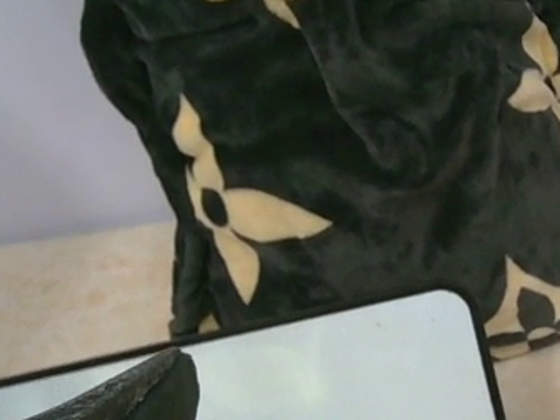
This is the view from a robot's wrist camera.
### Camera distance of point (117, 392)? Roughly is fine.
12 centimetres

### the depth at point (387, 382)? Roughly is fine.
38 centimetres

### Please report the distance between the lens and point (374, 55). Roughly is fine.
43 centimetres

### Distance of point (42, 375) from camera < 30 centimetres? Reply YES or NO.
NO

### Depth of point (200, 75) from the viewer? Roughly is fine.
50 centimetres

